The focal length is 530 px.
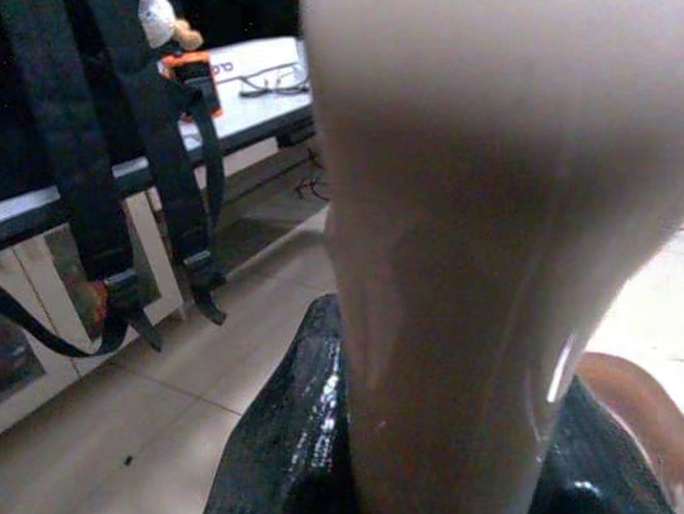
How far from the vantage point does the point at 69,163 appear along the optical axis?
0.417 metres

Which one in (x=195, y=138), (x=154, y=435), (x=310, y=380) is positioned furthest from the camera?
(x=154, y=435)

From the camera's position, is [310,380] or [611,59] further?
[310,380]

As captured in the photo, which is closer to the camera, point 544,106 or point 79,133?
point 544,106

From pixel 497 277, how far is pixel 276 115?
0.666 m

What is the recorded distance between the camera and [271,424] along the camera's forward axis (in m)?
0.061

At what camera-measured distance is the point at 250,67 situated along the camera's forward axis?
102.7cm

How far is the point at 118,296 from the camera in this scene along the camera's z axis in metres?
0.463

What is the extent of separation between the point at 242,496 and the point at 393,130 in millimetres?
41

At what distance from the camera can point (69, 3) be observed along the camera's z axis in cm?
41.7

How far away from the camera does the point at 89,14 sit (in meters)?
0.423

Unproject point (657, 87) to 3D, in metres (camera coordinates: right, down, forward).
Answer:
(0.027, -0.015, 0.044)

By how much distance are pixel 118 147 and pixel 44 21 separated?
0.404 feet

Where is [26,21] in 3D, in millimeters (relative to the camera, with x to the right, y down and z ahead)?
(-218, -163, 382)

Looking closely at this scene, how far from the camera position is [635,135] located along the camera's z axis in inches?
1.77

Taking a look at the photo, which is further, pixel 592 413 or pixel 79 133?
pixel 79 133

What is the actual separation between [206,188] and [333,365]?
586mm

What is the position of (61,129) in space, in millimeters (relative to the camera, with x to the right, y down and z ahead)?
(-210, -95, 408)

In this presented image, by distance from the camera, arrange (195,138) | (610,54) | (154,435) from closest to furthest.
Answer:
(610,54)
(195,138)
(154,435)

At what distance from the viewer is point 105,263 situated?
1.486 ft

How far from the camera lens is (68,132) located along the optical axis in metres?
0.412

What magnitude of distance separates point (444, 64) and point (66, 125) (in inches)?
17.01

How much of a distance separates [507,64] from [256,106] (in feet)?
2.453
